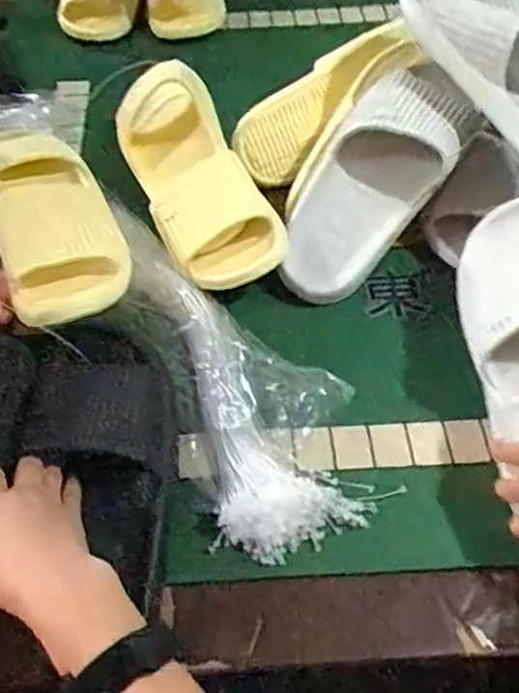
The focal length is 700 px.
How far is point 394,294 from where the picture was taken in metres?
0.66

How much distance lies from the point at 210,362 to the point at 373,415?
0.459 feet

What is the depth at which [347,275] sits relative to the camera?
0.65 meters

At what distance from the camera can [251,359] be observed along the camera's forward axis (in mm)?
579

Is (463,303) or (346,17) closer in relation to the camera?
(463,303)

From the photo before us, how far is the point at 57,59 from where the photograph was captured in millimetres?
1019

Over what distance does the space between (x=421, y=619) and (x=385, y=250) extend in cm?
33.0

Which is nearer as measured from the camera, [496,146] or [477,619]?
[477,619]

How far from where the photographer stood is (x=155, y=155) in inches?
28.94

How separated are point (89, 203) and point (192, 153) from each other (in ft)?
0.42

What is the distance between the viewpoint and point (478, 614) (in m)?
0.48

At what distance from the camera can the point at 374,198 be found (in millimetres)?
649

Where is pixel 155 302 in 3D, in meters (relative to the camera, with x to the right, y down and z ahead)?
(-0.095, -0.040, 0.634)

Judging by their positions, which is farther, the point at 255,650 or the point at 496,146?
the point at 496,146

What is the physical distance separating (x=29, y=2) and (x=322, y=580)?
2.808 feet

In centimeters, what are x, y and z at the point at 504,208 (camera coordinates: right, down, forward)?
(21.2, -11.9, 61.2)

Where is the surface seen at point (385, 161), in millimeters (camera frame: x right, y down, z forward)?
(115, -169, 651)

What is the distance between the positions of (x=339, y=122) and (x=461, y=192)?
0.14 m

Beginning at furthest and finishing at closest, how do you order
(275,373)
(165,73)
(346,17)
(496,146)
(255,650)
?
(346,17) > (165,73) > (496,146) > (275,373) > (255,650)

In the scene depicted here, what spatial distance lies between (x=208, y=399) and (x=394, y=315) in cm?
19.8

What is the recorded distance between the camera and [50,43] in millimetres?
993

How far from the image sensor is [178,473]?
21.29 inches

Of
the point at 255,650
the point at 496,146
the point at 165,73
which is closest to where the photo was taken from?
the point at 255,650
